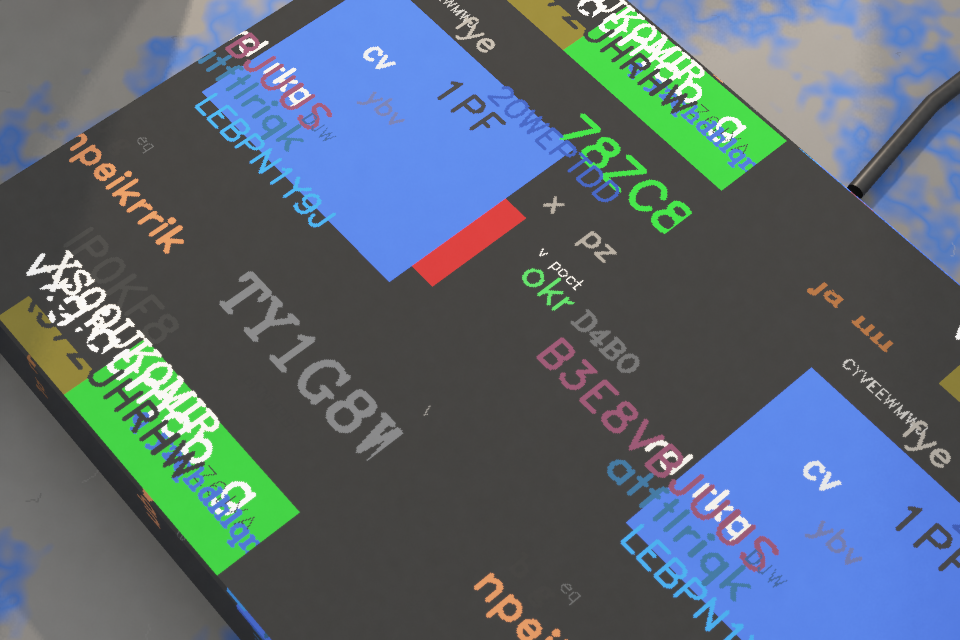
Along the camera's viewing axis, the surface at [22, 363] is 37.2 centimeters out.
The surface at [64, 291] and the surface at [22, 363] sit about 1.9 centimeters from each other.
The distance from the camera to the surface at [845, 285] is 37.5 centimeters.
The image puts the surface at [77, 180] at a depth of 38.4 centimeters.
